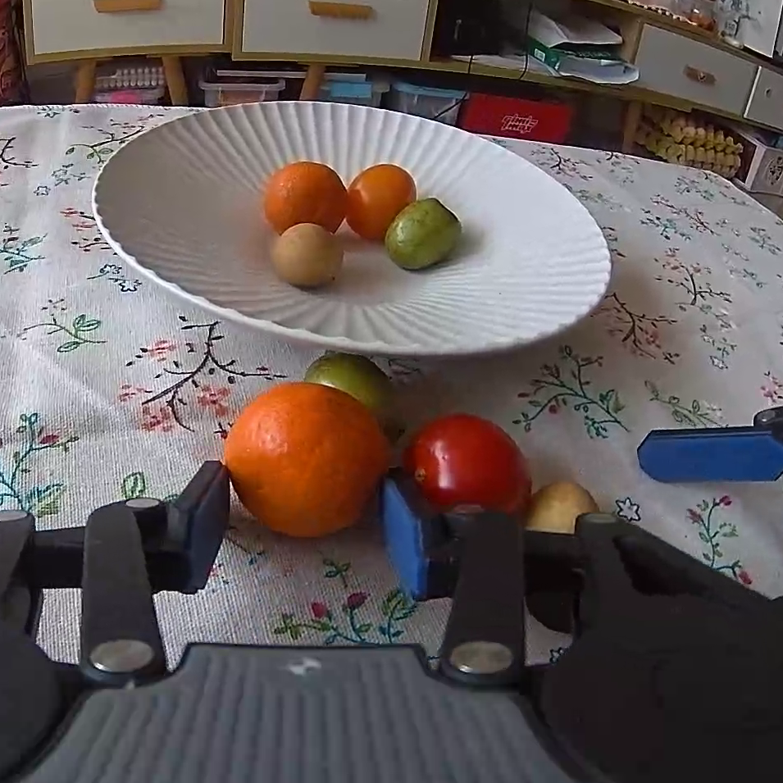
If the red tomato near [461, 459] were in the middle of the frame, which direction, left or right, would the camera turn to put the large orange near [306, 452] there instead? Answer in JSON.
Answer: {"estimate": "left"}
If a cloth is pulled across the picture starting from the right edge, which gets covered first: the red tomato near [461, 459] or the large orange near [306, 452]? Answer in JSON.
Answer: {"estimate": "the red tomato"}
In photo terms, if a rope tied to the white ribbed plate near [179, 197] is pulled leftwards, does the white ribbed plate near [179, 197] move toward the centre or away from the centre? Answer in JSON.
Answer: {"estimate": "away from the centre"}
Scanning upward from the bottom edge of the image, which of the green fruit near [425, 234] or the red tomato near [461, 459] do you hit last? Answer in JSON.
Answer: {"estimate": "the green fruit"}
